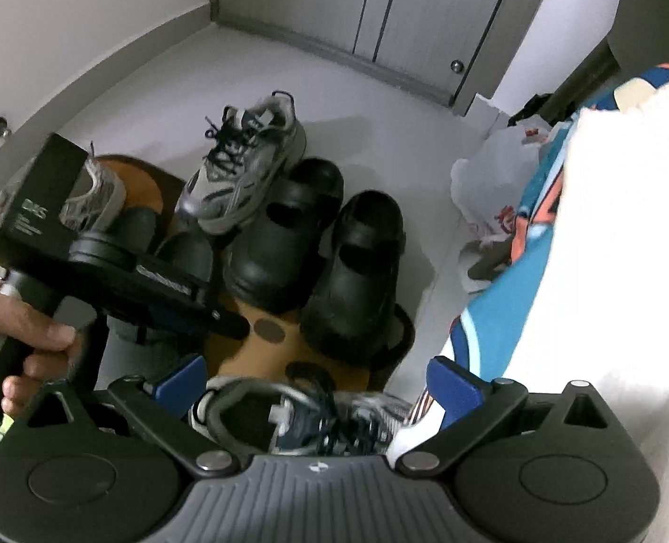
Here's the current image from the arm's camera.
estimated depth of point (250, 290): 41 cm
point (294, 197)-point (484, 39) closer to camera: Point (294, 197)
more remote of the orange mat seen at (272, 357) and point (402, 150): Point (402, 150)
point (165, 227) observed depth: 48 cm
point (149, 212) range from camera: 46 cm
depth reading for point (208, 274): 42 cm
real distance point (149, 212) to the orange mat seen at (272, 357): 28 cm
